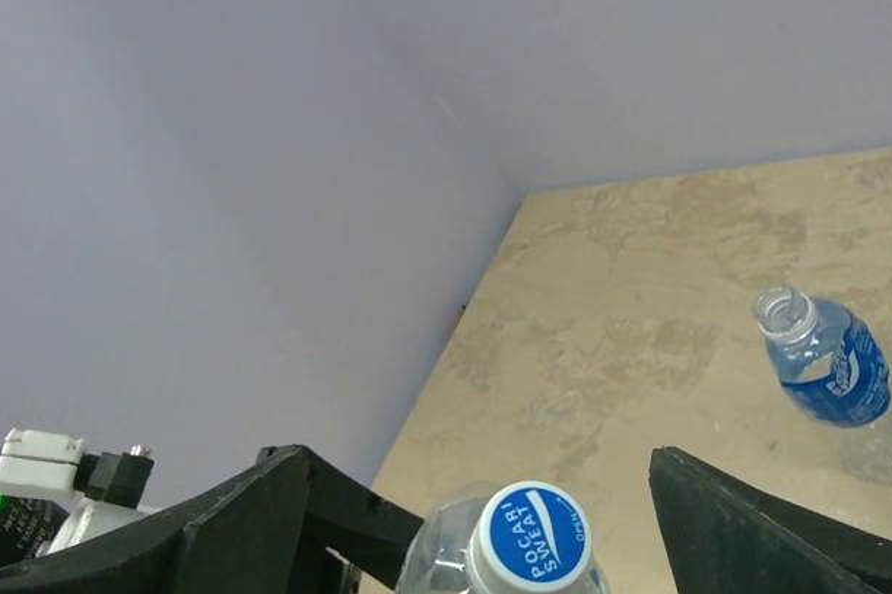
Suppose the white cap at (x=530, y=545) is rotated so it points at the bottle at (x=827, y=358). Does it then point left or right in the camera's view?
A) right
B) left
A
After the wrist spins the camera half a turn around its viewing axis, where would the bottle at (x=827, y=358) be relative to the white cap at (x=530, y=545): left or right?
A) left
B) right
A
